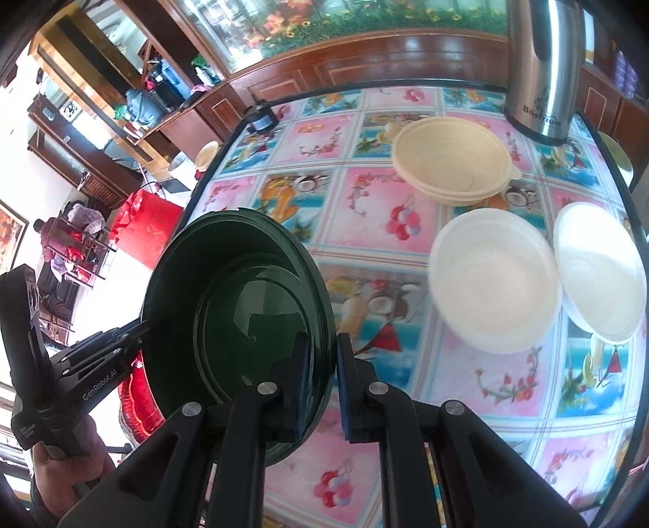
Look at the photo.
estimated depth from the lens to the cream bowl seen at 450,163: 0.272 metres
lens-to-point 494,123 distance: 0.271 metres
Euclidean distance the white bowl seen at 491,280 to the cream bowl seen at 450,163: 0.167 metres
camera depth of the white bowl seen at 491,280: 0.202 metres
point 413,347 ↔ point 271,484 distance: 0.213 metres
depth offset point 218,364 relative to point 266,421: 0.122 metres
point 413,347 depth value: 0.213 metres
